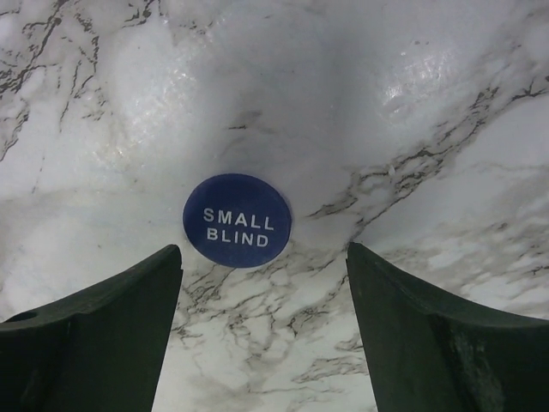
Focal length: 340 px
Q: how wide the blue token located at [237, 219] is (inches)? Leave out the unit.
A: 1.9
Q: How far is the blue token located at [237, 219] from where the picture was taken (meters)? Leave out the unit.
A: 0.147
